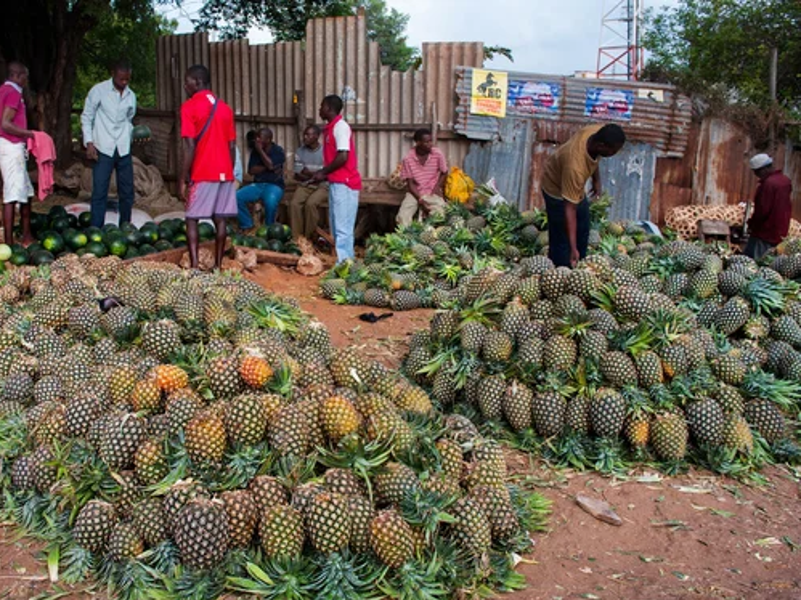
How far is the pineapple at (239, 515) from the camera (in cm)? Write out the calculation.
Edge pixels: (236, 489), (246, 547)
Actual size ≈ 27.0 cm
Apparent size = √((246 − 236)² + (547 − 489)²) = 59 px
Focal length ≈ 760 px
Depth = focal length × actual size / apparent size = 760 × 27.0 / 59 = 347.8 cm
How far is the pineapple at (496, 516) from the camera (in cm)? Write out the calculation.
Edge pixels: (477, 484), (506, 541)
Actual size ≈ 32.3 cm
Apparent size = √((506 − 477)² + (541 − 484)²) = 64 px
Depth = focal length × actual size / apparent size = 760 × 32.3 / 64 = 383.6 cm
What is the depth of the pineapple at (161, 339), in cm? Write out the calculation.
Edge pixels: (141, 339), (181, 339)
Actual size ≈ 24.4 cm
Apparent size = 181 − 141 = 40 px
Depth = focal length × actual size / apparent size = 760 × 24.4 / 40 = 463.6 cm
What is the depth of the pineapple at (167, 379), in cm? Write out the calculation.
Edge pixels: (150, 375), (188, 376)
Actual size ≈ 20.6 cm
Apparent size = √((188 − 150)² + (376 − 375)²) = 38 px
Depth = focal length × actual size / apparent size = 760 × 20.6 / 38 = 412.0 cm
